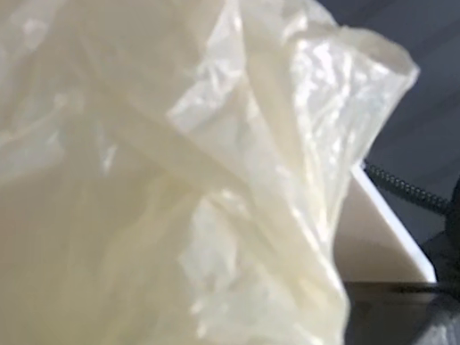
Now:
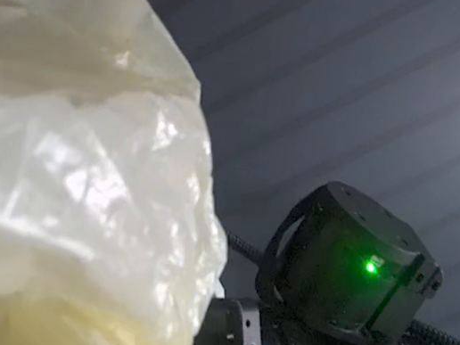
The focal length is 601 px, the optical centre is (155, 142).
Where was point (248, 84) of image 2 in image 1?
out of view
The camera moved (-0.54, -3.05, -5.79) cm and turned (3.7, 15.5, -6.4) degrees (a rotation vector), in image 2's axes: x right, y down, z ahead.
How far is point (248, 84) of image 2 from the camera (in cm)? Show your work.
Match in image 1: out of view, so can't triangulate
Depth by eye ≈ 66.5 cm
